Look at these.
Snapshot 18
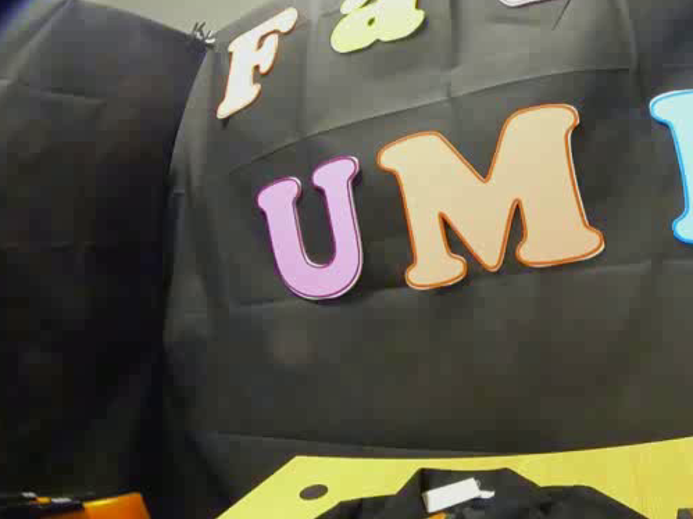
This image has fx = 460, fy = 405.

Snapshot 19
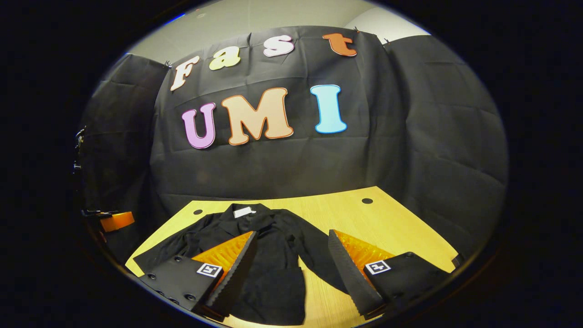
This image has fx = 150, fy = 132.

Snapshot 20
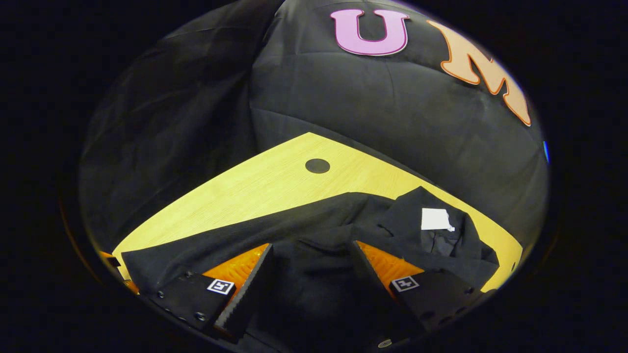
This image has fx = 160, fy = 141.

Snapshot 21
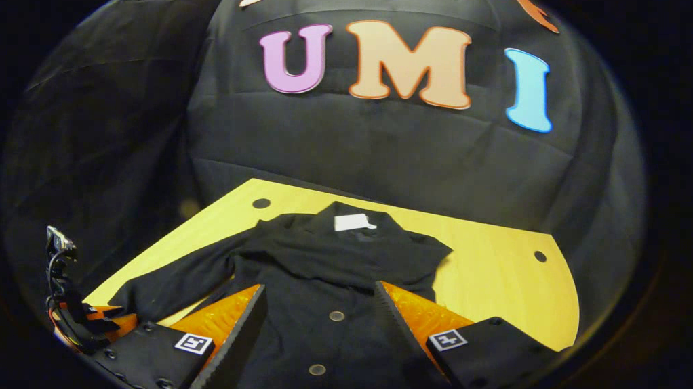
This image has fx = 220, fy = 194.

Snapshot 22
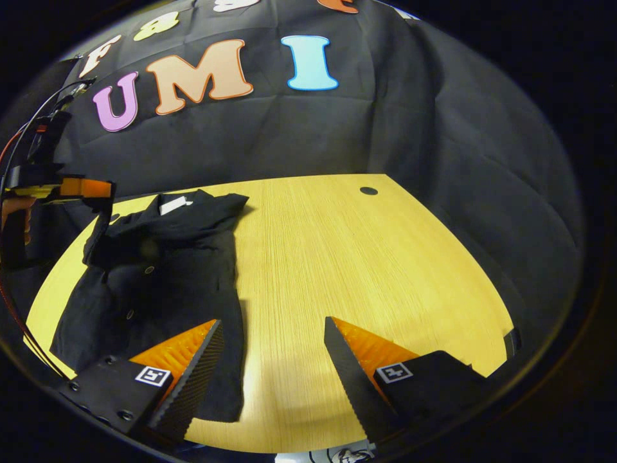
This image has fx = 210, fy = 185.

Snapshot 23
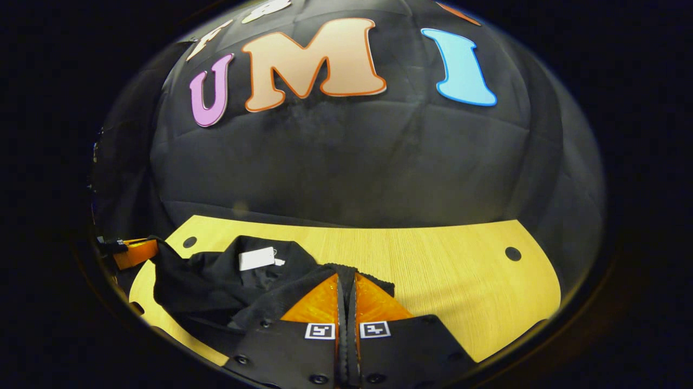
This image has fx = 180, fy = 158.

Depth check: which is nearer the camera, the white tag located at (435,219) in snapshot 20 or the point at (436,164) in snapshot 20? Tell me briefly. Looks like the white tag located at (435,219) in snapshot 20.
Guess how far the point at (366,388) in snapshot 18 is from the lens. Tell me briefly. Estimated at 34.4 in.
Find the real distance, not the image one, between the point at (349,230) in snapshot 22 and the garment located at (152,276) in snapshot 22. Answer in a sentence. I get 15.0 in.
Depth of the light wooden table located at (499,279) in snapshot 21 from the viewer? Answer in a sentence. That's 14.1 in.
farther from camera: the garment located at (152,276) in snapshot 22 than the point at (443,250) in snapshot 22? no
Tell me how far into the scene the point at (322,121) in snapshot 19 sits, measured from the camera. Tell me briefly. Close to 27.3 in.
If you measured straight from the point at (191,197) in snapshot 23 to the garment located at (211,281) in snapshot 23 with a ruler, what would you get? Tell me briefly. 22.0 in
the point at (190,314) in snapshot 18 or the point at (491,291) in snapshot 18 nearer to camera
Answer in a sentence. Pretty sure it's the point at (491,291) in snapshot 18.
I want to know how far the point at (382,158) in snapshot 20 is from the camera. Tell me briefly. Roughly 18.1 in.
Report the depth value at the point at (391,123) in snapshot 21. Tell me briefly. Approximately 24.3 in.
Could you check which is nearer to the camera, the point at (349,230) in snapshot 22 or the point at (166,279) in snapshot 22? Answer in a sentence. The point at (166,279) in snapshot 22 sits closer.
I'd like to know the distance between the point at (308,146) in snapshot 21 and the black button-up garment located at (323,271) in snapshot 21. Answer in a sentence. That's roughly 20.9 in.
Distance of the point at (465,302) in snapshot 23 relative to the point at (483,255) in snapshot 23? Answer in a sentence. I get 5.6 in.
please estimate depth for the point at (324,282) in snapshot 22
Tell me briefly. 12.0 in from the camera.
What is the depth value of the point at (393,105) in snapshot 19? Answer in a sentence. I'd say 23.9 in.
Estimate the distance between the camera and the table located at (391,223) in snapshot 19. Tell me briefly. 16.5 in, roughly.
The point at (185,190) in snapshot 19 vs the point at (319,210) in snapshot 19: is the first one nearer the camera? no
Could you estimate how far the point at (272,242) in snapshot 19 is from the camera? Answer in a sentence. It's about 16.2 in away.
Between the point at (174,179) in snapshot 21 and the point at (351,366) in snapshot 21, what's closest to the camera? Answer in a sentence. Pretty sure it's the point at (351,366) in snapshot 21.
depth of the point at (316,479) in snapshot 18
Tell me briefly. Looks like 27.7 in.
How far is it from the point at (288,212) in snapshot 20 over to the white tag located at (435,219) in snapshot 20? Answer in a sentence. That's roughly 9.4 in.
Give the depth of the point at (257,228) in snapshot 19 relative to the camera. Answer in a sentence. I'd say 18.0 in.
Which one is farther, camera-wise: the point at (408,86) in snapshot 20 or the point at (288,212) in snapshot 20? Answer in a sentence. It would be the point at (408,86) in snapshot 20.
